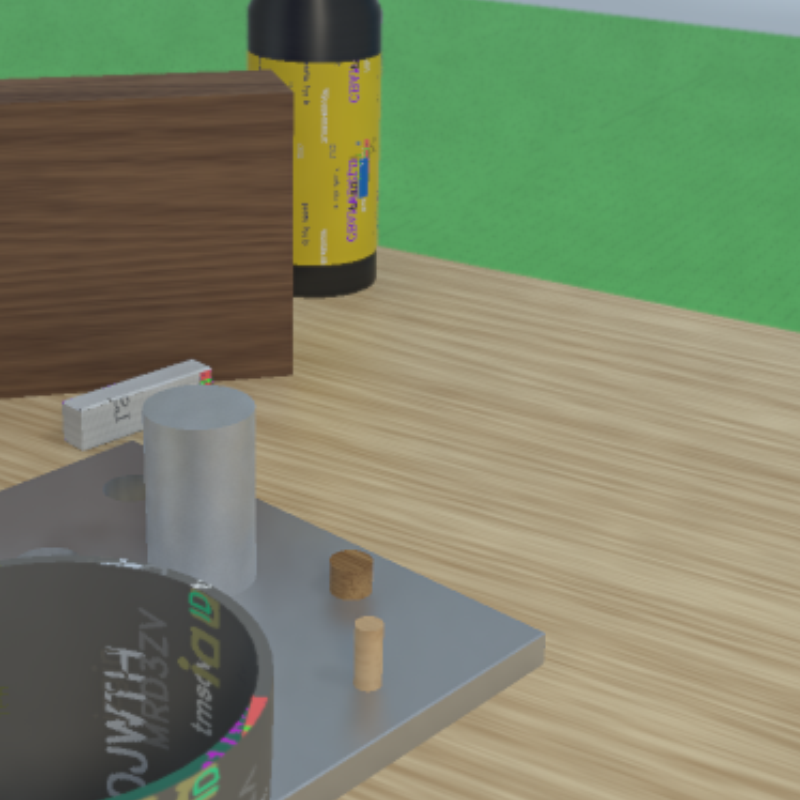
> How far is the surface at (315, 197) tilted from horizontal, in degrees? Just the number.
90
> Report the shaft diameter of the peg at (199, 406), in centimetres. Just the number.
3
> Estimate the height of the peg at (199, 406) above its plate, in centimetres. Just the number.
5
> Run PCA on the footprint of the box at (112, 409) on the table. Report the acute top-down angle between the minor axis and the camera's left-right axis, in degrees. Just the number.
43
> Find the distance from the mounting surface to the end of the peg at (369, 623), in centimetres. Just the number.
2
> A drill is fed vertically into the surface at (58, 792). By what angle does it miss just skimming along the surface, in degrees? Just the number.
7
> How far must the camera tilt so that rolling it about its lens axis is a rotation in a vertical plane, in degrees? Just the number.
24
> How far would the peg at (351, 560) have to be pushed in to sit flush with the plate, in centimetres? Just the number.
1
